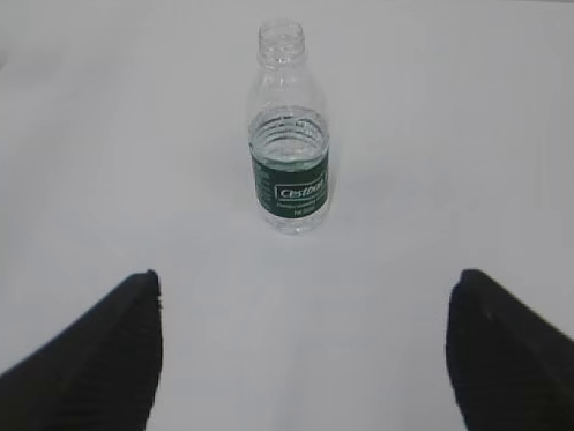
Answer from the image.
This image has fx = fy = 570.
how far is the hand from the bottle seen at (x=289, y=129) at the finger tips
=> 27.4 centimetres
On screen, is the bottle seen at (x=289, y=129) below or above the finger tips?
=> above
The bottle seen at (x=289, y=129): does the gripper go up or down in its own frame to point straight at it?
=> down
